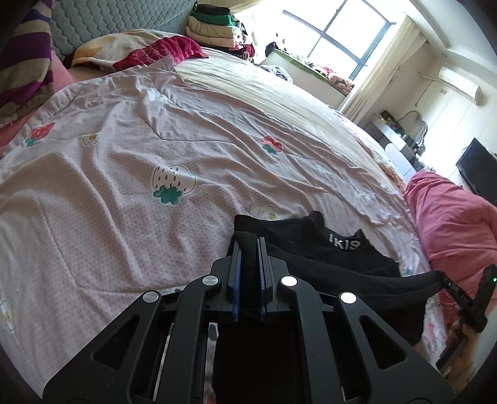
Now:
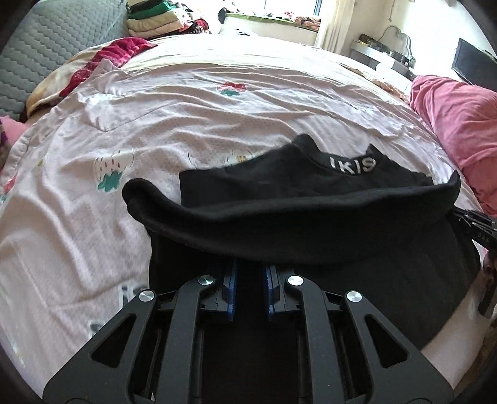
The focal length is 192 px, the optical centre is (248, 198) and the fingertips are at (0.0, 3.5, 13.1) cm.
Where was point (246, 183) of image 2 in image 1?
[282, 239]
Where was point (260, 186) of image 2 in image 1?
[288, 244]
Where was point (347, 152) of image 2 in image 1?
[341, 231]
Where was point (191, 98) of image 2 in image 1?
[240, 142]
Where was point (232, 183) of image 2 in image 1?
[274, 236]
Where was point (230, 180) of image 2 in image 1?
[273, 234]
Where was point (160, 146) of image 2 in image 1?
[217, 184]
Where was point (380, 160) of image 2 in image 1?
[363, 243]
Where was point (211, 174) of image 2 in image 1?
[261, 226]
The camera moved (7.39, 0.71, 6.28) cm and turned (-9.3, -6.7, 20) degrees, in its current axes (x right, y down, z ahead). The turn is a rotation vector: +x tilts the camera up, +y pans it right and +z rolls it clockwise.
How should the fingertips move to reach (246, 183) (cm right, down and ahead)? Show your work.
Same point in image 1: (282, 239)
Lens distortion: small
With the camera's turn undone = (282, 239) rotated by (9.3, 6.7, -20) degrees = (312, 190)
Disparity in x = 312 - 246 = 66 px
Pixels from centre = 312 - 248 = 64 px
Depth = (focal length * move right - pixels from centre * move ahead) / disparity = (192 * 7.39 - 64 * 6.28) / 66 = (1418.88 - 401.92) / 66 = 1016.96 / 66 = 15.4 cm
Right of the camera = (x - centre x) * depth / focal length = (246 - 248) * 15.4 / 192 = -0.2 cm
Down from the camera = (y - centre y) * depth / focal length = (183 - 198) * 15.4 / 192 = -1.2 cm
Offset = (right, down, depth) - fingertips = (-0.2, -1.2, 15.4) - (0.0, 3.5, 13.1) = (-0.2, -4.7, 2.3) cm
Would closing now pinch that exact spot? no
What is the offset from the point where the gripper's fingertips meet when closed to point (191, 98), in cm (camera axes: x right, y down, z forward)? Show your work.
Same point in image 1: (240, 142)
Lens distortion: too large to triangulate
Depth ~ 27.2 cm
Right of the camera ~ -9.3 cm
Down from the camera ~ -16.3 cm
Offset = (right, down, depth) - fingertips = (-9.3, -16.3, 27.2) - (0.0, 3.5, 13.1) = (-9.3, -19.8, 14.1) cm
Would closing now pinch that exact spot? no
